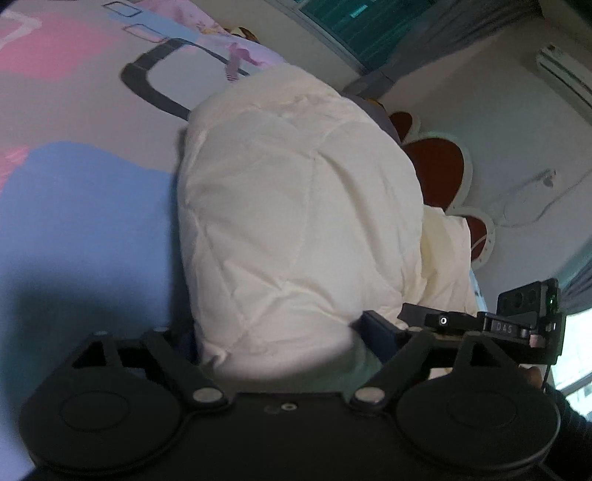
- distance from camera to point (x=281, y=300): 0.128 metres
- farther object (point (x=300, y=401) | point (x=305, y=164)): Point (x=305, y=164)
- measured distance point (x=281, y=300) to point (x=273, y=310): 0.006 metres
